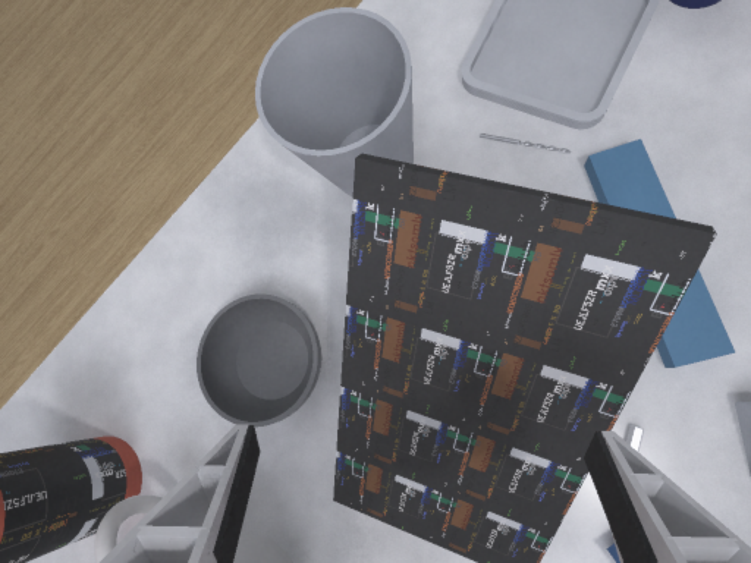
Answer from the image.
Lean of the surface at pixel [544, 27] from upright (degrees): 90
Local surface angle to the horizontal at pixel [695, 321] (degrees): 0
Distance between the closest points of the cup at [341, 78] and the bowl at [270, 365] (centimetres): 8.1
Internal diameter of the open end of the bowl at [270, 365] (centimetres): 7.7
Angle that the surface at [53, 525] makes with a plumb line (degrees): 0
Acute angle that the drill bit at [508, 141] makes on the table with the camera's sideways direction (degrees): 18
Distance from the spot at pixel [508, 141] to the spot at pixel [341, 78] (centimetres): 11.7
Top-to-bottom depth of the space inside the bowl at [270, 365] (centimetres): 2.4
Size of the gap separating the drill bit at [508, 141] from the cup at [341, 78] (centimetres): 4.6
